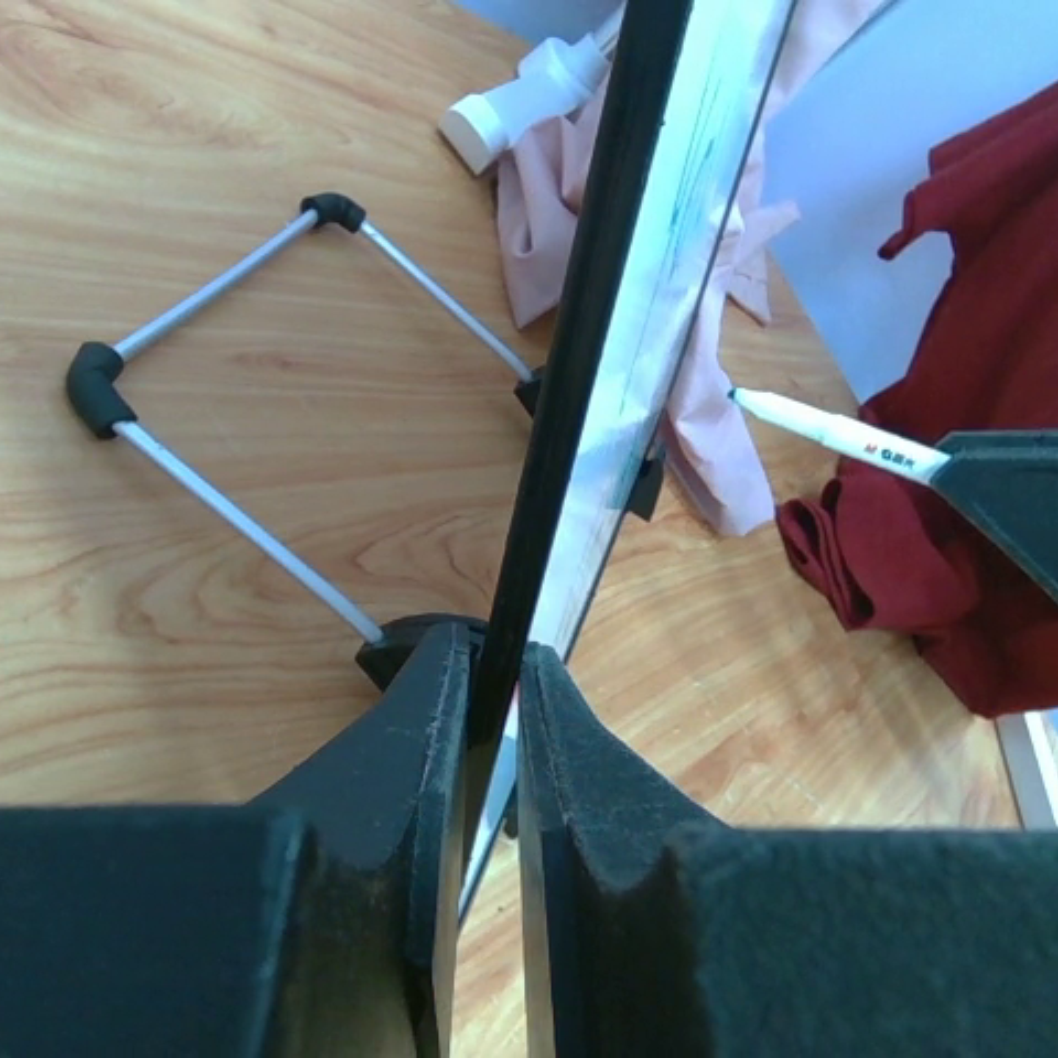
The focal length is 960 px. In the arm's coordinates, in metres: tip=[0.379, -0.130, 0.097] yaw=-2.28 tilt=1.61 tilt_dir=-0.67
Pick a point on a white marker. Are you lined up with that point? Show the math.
White marker: pixel (911, 461)
Going straight down, the gripper lands at: (492, 656)
Error right in the image ≈ 0.128 m
Error up in the image ≈ 0.114 m
Image right, in the arm's axes = (cos(yaw), sin(yaw)) = (cos(-2.28), sin(-2.28)) = (-0.651, -0.759)
Image up, in the arm's axes = (-sin(yaw), cos(yaw)) = (0.759, -0.651)
Move = error right × image right + error up × image up = 0.128 × (-0.651, -0.759) + 0.114 × (0.759, -0.651) = (0.003, -0.171) m
Target = tip + move = (0.379, -0.130) + (0.003, -0.171) = (0.382, -0.301) m
Length of the move = √(0.003² + (-0.171)²) = 0.171 m
Lined up (within 0.02 m)? 0.171 ≥ 0.02, so no
